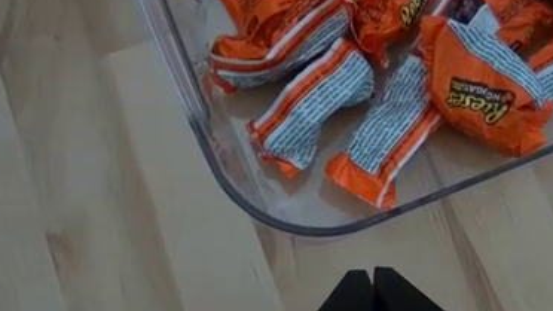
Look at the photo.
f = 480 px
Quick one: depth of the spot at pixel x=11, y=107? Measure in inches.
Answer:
Approximately 9.8 inches.
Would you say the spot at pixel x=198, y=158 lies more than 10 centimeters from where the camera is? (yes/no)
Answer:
Yes.
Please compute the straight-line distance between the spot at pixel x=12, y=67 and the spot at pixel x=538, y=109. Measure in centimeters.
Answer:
Approximately 25.7 centimeters.
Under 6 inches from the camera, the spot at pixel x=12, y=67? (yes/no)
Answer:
No.
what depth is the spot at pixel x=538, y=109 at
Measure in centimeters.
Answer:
Approximately 21.7 centimeters.
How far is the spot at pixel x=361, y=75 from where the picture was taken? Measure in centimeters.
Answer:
Approximately 22.1 centimeters.
